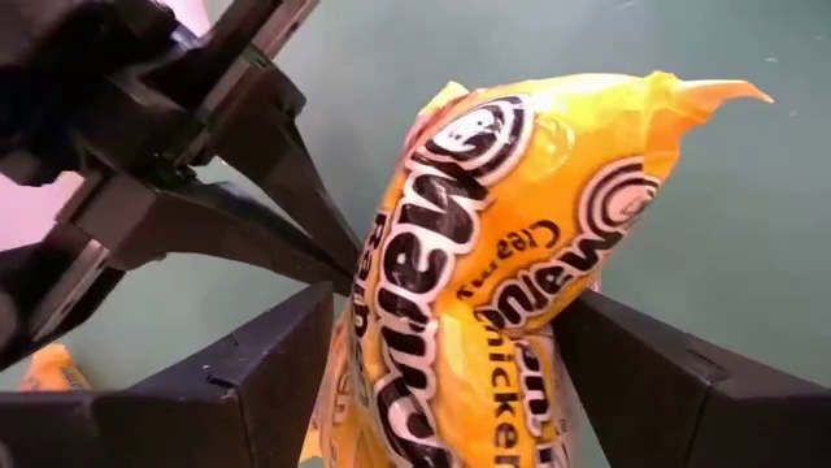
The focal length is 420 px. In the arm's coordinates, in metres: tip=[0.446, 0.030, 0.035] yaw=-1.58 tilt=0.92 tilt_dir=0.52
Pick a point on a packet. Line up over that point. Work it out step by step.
Packet: pixel (507, 195)
Spot straight below the gripper: (453, 305)
Gap right in the picture: about 0.026 m
Gap up in the picture: about 0.013 m
Picture right, in the arm's axes = (cos(yaw), sin(yaw)) = (cos(-1.58), sin(-1.58)) = (-0.009, -1.000)
Picture up, in the arm's axes = (-sin(yaw), cos(yaw)) = (1.000, -0.009)
Move = gap right * picture right + gap up * picture up = 0.026 * (-0.009, -1.000) + 0.013 * (1.000, -0.009) = (0.013, -0.026) m
New position = tip + move = (0.446, 0.030) + (0.013, -0.026) = (0.459, 0.004) m
Distance to move = sqrt(0.013^2 + (-0.026)^2) = 0.029 m
Lined up to begin with (within 0.02 m)? 0.029 >= 0.02, so no
